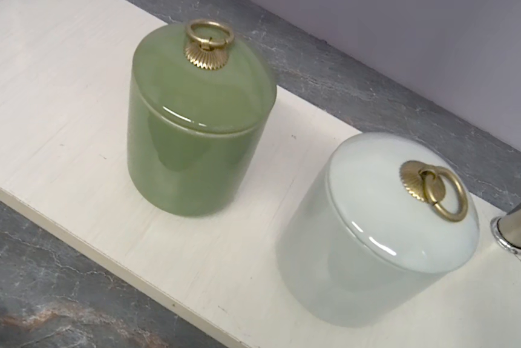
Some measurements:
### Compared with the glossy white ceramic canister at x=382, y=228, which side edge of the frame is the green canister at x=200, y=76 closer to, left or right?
left

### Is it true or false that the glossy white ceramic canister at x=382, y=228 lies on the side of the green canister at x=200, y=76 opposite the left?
true

